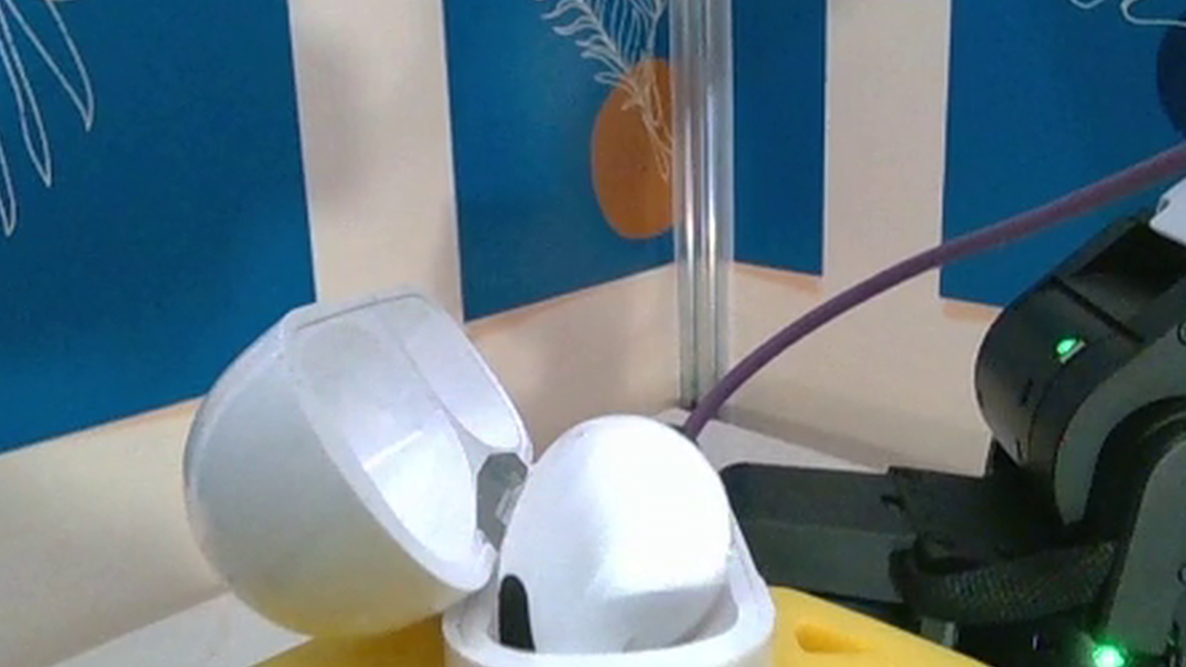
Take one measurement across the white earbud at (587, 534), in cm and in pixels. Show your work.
Physical size: about 1.5 cm
Opposite edges: (504, 534), (729, 534)
Size in the image = 729 - 504 = 225 px
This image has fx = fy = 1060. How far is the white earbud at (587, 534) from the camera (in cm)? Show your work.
Distance from the camera = focal length * physical size / size in the image = 1060 * 1.5 / 225 = 7.1 cm
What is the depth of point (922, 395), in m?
0.88
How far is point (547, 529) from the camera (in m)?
0.07
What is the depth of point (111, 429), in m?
0.64
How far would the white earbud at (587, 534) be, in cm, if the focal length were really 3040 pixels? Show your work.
Distance from the camera = focal length * physical size / size in the image = 3040 * 1.5 / 225 = 20.3 cm
